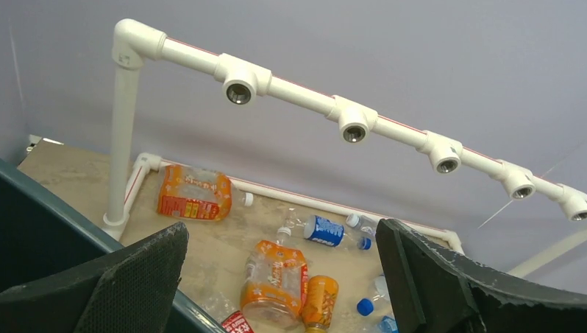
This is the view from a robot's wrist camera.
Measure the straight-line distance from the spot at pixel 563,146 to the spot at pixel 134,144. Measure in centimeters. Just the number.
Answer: 101.9
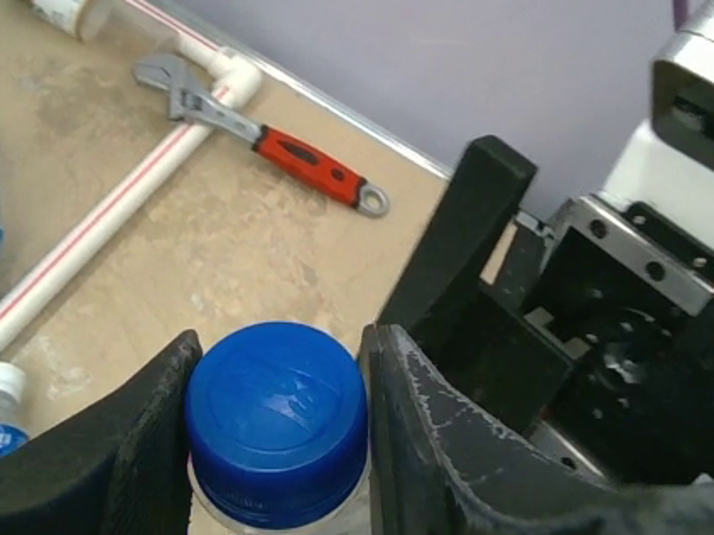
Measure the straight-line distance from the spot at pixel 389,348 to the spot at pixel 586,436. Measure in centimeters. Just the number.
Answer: 13.0
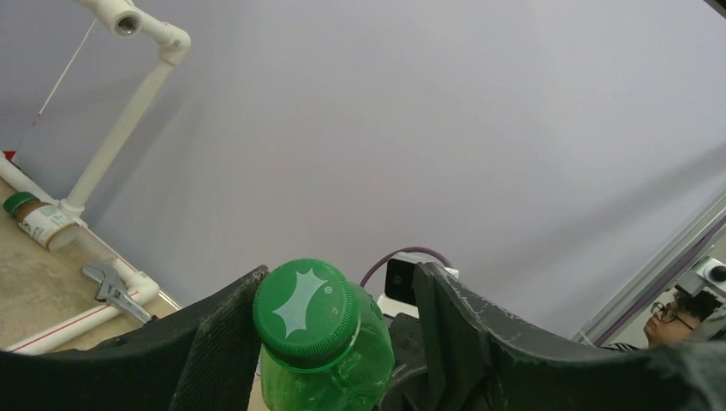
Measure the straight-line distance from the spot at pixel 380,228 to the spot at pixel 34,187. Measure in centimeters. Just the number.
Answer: 58.6
